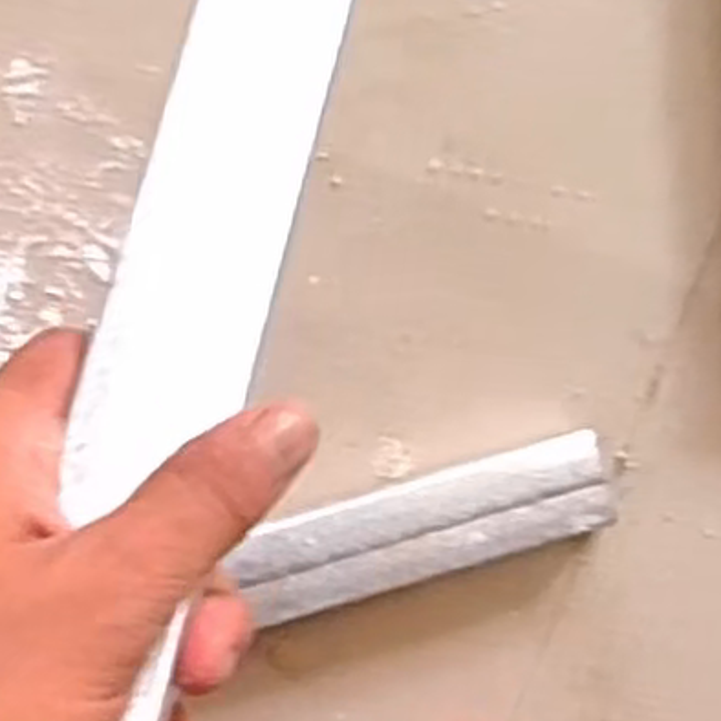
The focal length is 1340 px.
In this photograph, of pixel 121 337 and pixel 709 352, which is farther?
pixel 709 352

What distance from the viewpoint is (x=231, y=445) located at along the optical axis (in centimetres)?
25.6

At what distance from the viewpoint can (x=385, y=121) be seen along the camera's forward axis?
19.27 inches

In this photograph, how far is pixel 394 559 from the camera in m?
0.471

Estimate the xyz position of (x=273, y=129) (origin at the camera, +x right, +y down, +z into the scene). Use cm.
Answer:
(-1.9, -5.0, 30.0)

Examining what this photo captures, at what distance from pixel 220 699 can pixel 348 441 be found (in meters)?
0.108

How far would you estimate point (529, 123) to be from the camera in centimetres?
49.4

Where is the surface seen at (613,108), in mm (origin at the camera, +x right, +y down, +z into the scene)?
(87, -86, 497)

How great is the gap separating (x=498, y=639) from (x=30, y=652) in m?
0.311

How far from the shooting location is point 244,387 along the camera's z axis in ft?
0.903

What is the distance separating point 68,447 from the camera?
10.48 inches

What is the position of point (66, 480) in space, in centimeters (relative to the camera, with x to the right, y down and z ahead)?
(-5.9, 2.4, 26.2)

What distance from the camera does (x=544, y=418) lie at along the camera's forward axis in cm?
49.8

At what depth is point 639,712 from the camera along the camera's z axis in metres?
0.501

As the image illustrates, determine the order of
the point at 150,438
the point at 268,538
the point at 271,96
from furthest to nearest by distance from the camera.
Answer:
the point at 268,538, the point at 271,96, the point at 150,438

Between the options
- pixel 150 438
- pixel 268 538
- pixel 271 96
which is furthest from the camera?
pixel 268 538

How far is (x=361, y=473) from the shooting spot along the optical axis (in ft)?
1.593

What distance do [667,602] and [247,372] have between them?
10.78 inches

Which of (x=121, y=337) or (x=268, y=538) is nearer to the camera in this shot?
(x=121, y=337)

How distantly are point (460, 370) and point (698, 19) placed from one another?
0.145 m

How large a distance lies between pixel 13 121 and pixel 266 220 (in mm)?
220

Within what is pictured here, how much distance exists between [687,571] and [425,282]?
5.61 inches

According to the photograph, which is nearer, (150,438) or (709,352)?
(150,438)
